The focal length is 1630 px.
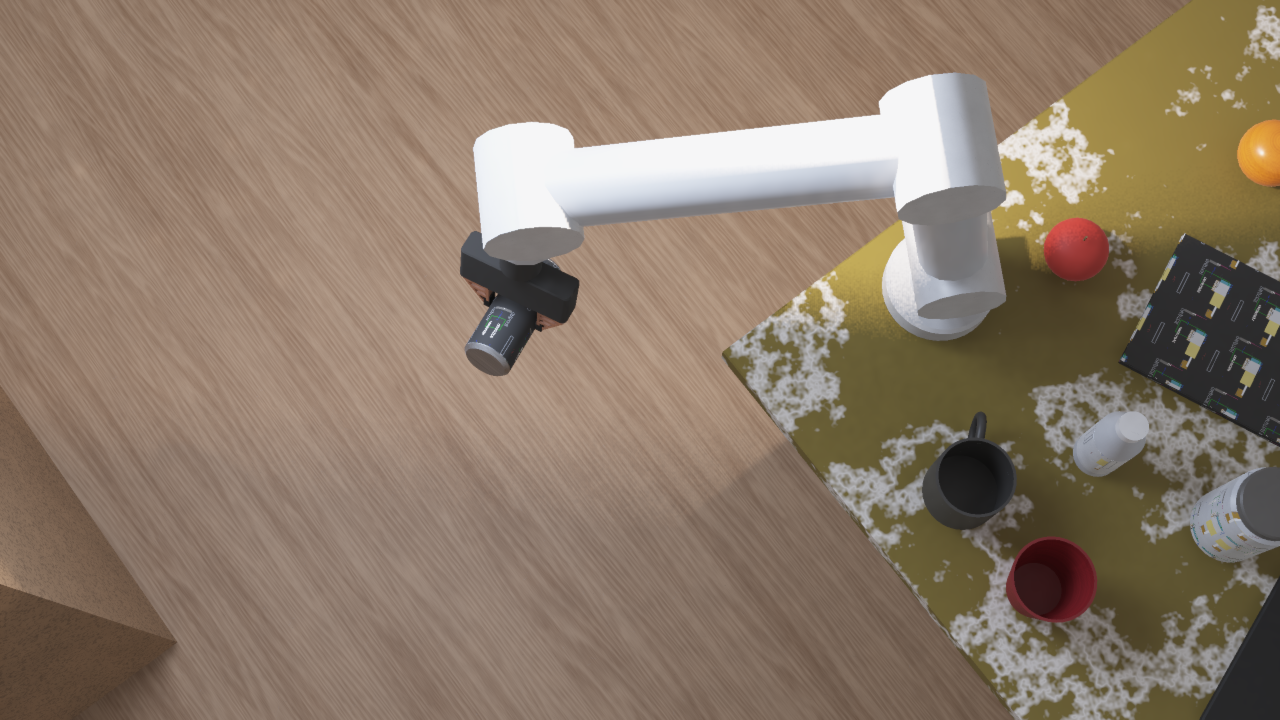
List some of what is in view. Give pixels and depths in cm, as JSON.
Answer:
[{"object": "cup", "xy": [1052, 580], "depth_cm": 172.4}, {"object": "bottle", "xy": [1111, 443], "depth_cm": 165.4}]

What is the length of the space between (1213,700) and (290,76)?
1.676 meters

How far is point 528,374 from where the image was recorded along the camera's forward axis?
2472 mm

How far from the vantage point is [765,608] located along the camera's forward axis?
2.382 metres

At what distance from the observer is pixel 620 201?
4.798 ft

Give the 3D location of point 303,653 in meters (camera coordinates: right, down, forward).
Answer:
(-0.489, 0.426, 2.364)

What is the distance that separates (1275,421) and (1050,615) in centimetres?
33.8

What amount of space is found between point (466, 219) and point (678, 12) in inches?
19.13

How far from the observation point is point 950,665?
7.745ft

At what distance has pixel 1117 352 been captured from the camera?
1.793 metres

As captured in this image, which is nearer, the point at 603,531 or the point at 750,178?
the point at 750,178

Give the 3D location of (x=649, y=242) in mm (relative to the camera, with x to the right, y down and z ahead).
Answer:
(15, -182, 2527)

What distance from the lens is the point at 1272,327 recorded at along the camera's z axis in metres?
1.791

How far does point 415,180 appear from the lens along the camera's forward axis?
255.3cm

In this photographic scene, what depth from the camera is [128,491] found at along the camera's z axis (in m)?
2.425

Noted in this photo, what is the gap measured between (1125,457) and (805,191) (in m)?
0.495

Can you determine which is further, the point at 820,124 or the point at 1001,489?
the point at 1001,489
